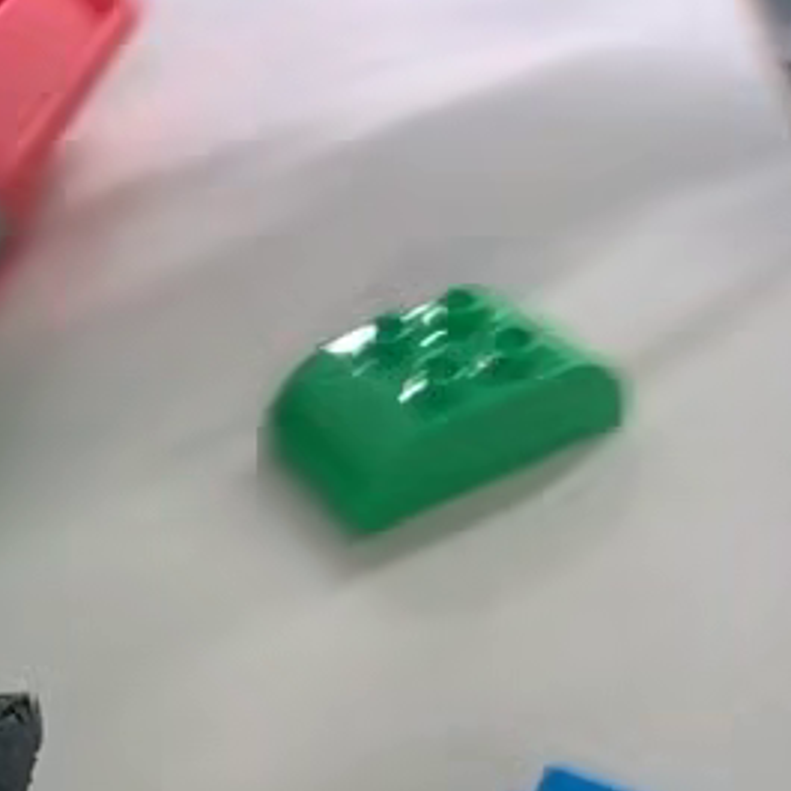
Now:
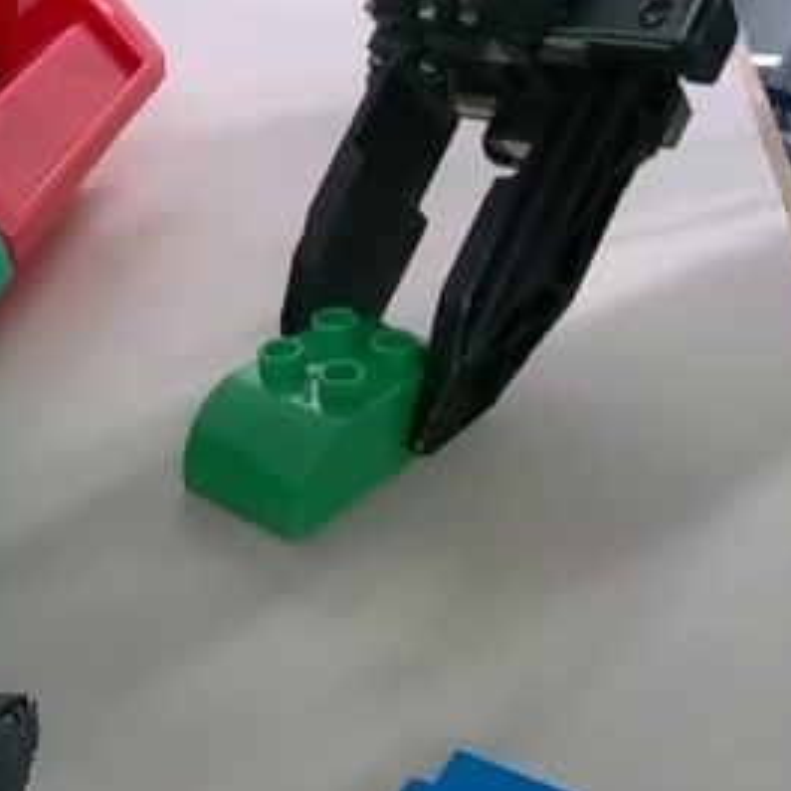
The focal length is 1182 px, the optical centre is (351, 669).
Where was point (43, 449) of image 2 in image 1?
[40, 435]
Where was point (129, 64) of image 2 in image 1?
[104, 5]
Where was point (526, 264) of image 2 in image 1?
moved
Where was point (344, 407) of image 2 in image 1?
moved
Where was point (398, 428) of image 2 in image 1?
moved
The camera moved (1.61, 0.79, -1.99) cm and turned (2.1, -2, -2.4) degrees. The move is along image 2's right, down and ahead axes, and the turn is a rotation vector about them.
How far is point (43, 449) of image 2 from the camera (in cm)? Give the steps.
Same point in image 1: (40, 435)
Lens distortion: small
Without the rotation = (40, 435) rotated by (-2.1, 2, 2.4) degrees = (95, 470)
Parallax in x = 95 - 43 = 52 px
Pixels from centre = 95 - 351 = -256 px
Depth = (focal length * move right - pixels from centre * move ahead) / parallax = (1182 * 1.61 - (-256) * (-1.99)) / 52 = (1903.02 - 509.44) / 52 = 1393.58 / 52 = 26.8 cm
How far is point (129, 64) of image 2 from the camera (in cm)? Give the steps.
Same point in image 1: (104, 5)
Lens distortion: too large to triangulate
Depth: about 32.2 cm
